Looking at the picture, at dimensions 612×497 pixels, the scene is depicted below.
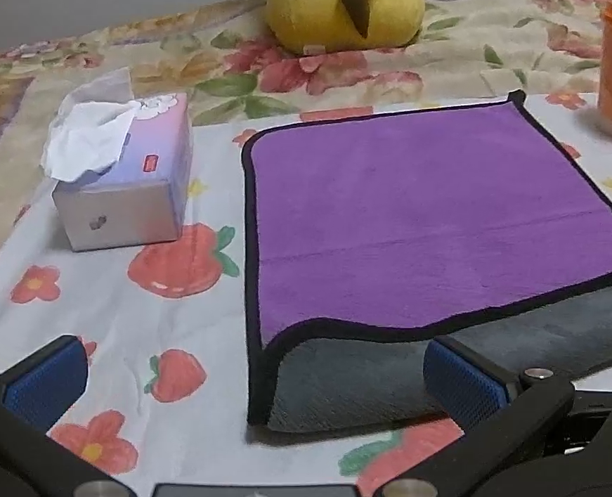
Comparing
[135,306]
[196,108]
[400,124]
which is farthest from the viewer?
[196,108]

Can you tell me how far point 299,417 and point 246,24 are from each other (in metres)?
0.737

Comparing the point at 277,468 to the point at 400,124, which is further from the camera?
the point at 400,124

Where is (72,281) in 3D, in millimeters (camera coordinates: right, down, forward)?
(-168, 25, 351)

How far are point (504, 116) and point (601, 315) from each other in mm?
282

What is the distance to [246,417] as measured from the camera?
264 mm

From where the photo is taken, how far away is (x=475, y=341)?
27.5 centimetres

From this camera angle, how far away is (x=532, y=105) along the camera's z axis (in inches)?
20.45

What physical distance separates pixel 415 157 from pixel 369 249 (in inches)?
5.07

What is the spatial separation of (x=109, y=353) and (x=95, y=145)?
0.533 feet

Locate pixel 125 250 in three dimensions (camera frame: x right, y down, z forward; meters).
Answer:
(-0.135, 0.002, 0.376)

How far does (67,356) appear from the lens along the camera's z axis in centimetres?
12.2

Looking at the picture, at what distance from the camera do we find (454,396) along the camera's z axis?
0.410 feet

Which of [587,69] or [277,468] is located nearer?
[277,468]

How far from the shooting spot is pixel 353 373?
0.825 ft

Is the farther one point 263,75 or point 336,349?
point 263,75

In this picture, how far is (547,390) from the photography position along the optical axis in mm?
92

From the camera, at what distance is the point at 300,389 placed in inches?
9.54

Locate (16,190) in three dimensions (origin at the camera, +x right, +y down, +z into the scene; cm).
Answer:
(-29.8, -5.8, 47.9)

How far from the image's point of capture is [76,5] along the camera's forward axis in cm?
147.8

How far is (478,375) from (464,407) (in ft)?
0.036

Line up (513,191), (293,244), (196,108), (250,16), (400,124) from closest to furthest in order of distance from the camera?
(293,244) < (513,191) < (400,124) < (196,108) < (250,16)

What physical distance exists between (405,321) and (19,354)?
0.244 metres
